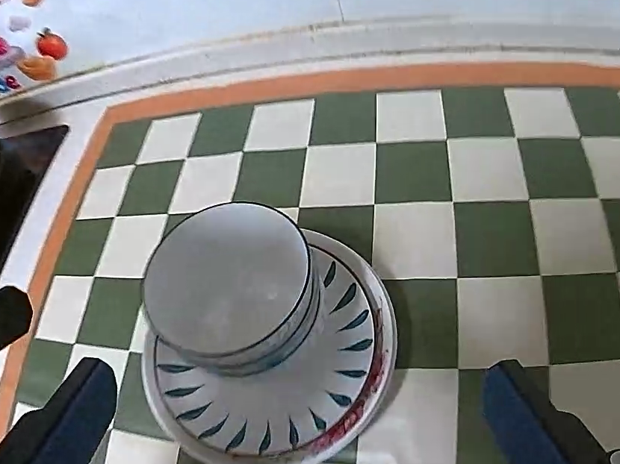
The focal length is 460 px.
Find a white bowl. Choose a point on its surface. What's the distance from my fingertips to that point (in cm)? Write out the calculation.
Where the fingertips would meet: at (302, 359), depth ≈ 12.9 cm
White bowl: at (232, 290), depth ≈ 27.9 cm
Forward = object depth - fingertip depth = 27.9 - 12.9 = 15.0 cm
Right of the fingertips ≈ -4.1 cm
Down from the fingertips ≈ -0.1 cm
Total distance = sqrt(forward^2 + right^2 + down^2) = sqrt(15.0^2 + (-4.1)^2 + (-0.1)^2) = 15.6 cm
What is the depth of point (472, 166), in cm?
42.8
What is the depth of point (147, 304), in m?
0.279
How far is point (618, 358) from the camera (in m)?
0.297
